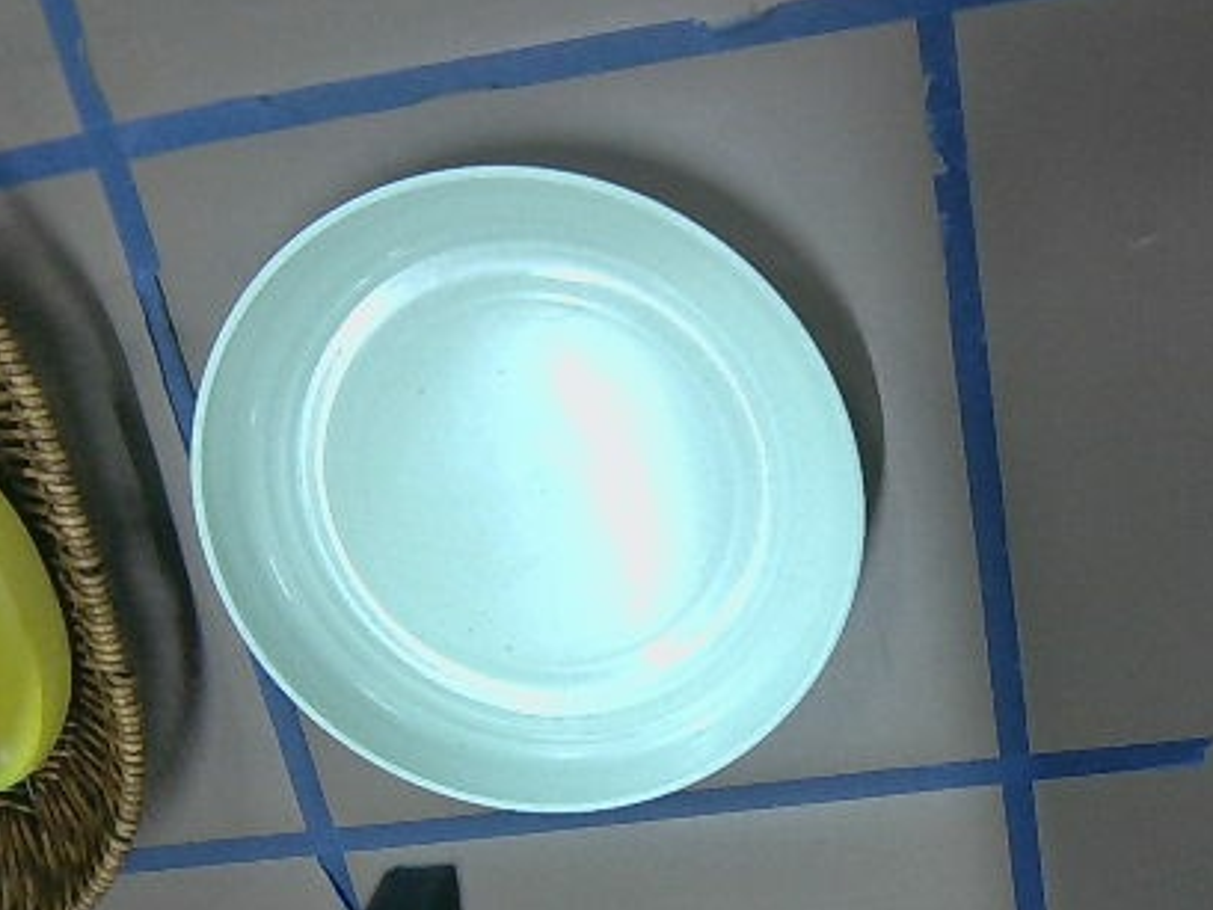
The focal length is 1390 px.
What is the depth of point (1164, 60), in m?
0.369
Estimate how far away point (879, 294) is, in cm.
39.7
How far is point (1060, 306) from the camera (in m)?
0.394
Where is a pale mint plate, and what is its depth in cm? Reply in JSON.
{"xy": [532, 493], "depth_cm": 41.9}
